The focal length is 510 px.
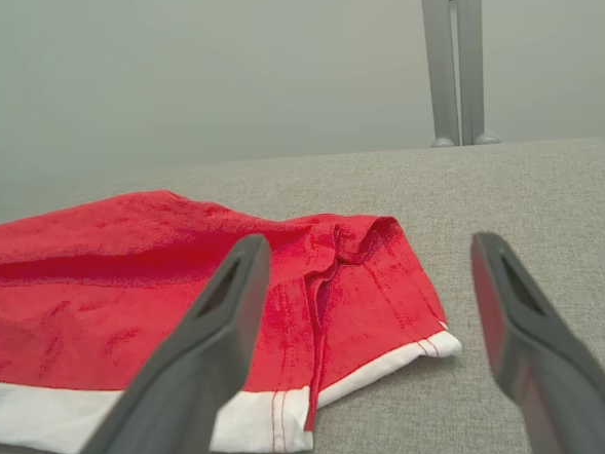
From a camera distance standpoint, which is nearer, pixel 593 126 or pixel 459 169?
pixel 459 169

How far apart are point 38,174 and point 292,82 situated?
22.11 inches

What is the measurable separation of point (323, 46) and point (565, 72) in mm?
339

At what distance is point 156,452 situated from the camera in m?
0.067

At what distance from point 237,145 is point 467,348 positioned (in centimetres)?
66.8

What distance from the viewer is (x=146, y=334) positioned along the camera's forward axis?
0.280 metres

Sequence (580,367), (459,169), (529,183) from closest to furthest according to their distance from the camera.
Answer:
(580,367)
(529,183)
(459,169)

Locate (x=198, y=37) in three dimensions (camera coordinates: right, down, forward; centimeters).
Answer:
(-15.4, -28.5, 76.8)

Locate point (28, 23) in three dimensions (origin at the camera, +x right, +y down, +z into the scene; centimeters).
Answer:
(-43.6, -32.6, 83.2)

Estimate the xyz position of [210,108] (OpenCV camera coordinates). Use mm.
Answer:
(-147, -192, 834)

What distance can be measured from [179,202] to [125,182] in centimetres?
25.4

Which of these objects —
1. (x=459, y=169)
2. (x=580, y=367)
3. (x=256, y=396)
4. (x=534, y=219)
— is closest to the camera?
(x=580, y=367)

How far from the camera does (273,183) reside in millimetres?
456

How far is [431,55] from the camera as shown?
691 millimetres

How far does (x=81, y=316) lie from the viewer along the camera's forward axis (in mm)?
287

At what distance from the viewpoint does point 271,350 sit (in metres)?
0.272

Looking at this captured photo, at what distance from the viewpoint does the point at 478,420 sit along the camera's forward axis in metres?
0.220

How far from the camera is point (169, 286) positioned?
317 millimetres

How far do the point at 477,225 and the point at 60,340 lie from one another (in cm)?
25.7

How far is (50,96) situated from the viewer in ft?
2.968

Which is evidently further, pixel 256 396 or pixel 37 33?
pixel 37 33

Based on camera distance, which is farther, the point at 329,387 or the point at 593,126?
the point at 593,126

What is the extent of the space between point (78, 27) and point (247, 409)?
2.518 feet
